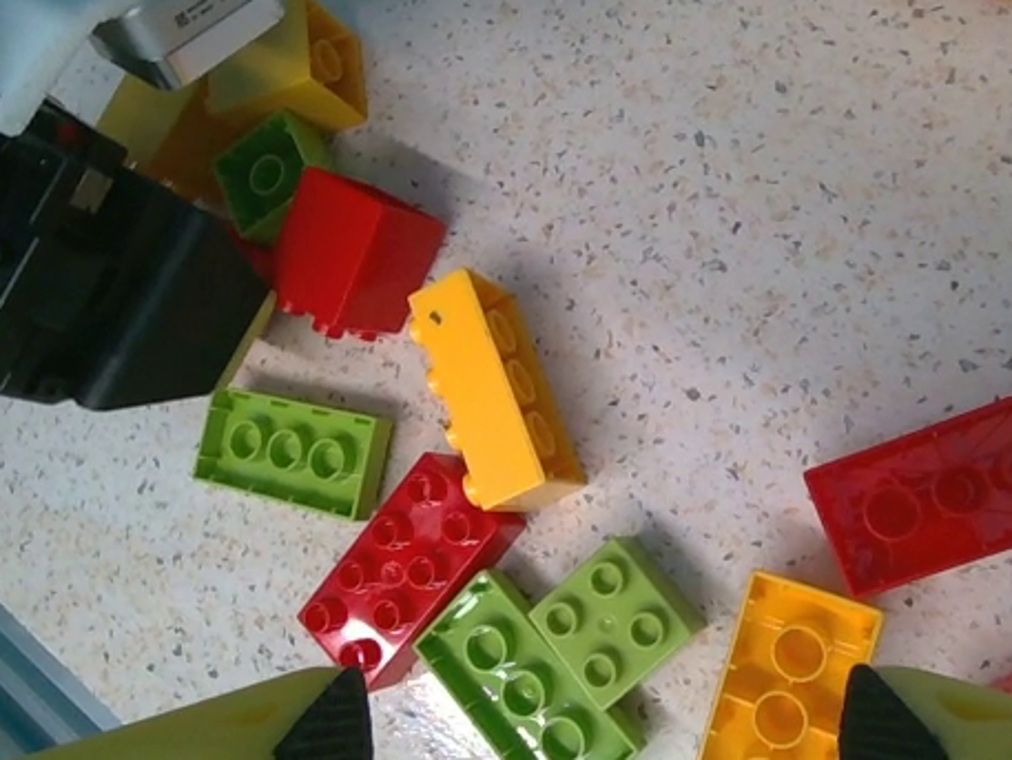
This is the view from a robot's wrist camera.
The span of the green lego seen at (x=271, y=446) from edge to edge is 30 mm.
